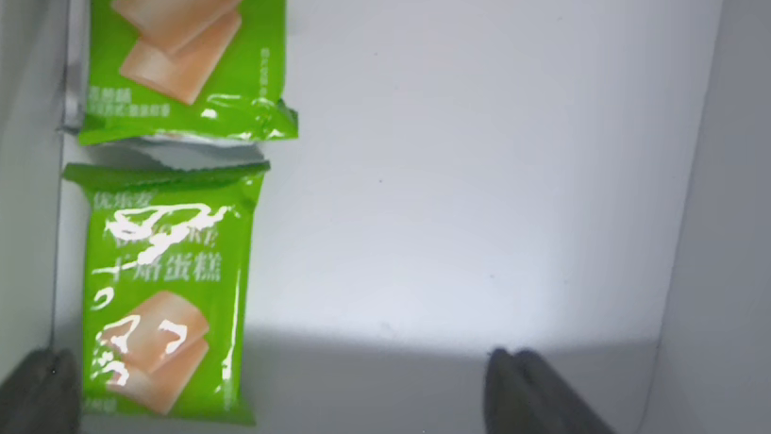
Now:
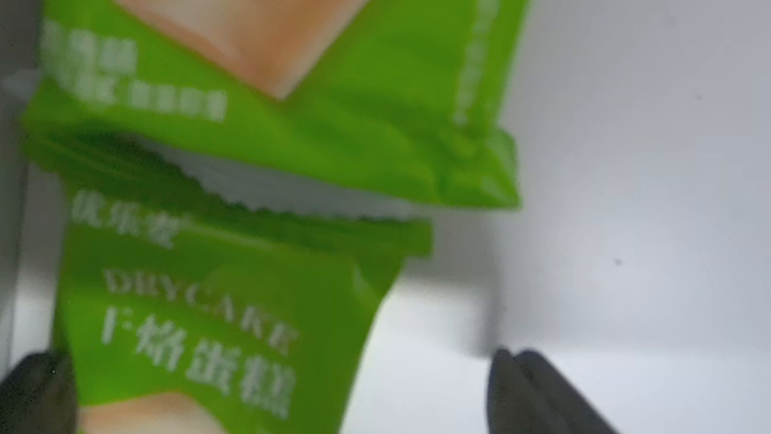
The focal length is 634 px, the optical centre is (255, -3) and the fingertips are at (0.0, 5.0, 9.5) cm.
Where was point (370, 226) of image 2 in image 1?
[243, 167]
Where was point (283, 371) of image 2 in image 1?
[214, 255]
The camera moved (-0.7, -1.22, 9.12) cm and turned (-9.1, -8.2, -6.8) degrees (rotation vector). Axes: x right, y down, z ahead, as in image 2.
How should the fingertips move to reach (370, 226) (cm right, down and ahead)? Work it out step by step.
Match in image 1: (243, 167)
Lens distortion: small
Without the rotation = (243, 167) rotated by (9.1, 8.2, 6.8) degrees = (319, 66)
Disparity in y = 66 - 226 = -160 px
Pixels from centre = 66 - (-3) = 69 px
Depth = (focal length × move down - pixels from centre × move ahead) / disparity = (634 × (-1.22) - 69 × 9.12) / (-160) = (-773.48 - 629.28) / (-160) = -1402.76 / (-160) = 8.8 cm
Right of the camera ≈ 1.6 cm
Down from the camera ≈ 2.9 cm
From the fingertips = (right, down, depth) - fingertips = (1.6, 2.9, 8.8) - (0.0, 5.0, 9.5) = (1.6, -2.1, -0.7) cm
If I closed now, would that point be between the fingertips? no
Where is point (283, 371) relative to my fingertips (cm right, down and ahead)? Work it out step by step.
Match in image 1: (214, 255)
Lens distortion: small
Without the rotation = (214, 255) rotated by (9.1, 8.2, 6.8) degrees = (282, 143)
Disparity in y = 143 - 371 = -228 px
Pixels from centre = 143 - (-3) = 146 px
Depth = (focal length × move down - pixels from centre × move ahead) / disparity = (634 × (-1.22) - 146 × 9.12) / (-228) = (-773.48 - 1331.52) / (-228) = -2105 / (-228) = 9.2 cm
Right of the camera ≈ 0.4 cm
Down from the camera ≈ 5.1 cm
From the fingertips = (right, down, depth) - fingertips = (0.4, 5.1, 9.2) - (0.0, 5.0, 9.5) = (0.4, 0.1, -0.3) cm
If I closed now, would that point be between the fingertips? yes
